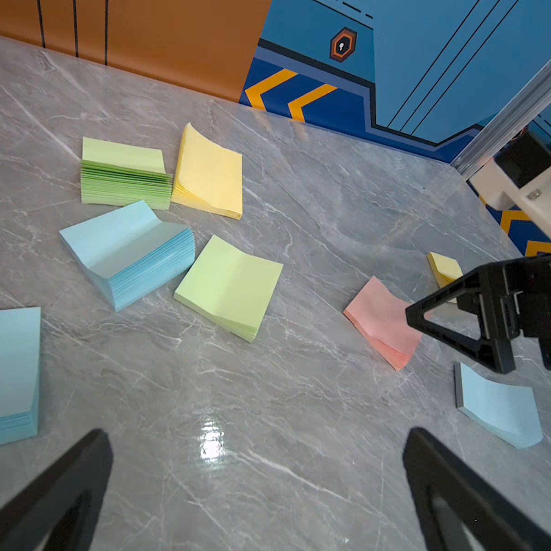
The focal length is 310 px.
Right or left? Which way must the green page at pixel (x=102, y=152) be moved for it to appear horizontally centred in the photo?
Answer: right
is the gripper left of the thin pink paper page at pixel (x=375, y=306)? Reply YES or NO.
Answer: YES.
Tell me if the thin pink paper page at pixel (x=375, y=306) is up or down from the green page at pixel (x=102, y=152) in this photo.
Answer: down
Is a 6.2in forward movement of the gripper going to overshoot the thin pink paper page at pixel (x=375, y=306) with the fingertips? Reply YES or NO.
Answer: NO.
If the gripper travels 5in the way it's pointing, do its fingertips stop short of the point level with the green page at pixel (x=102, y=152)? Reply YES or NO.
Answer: YES.
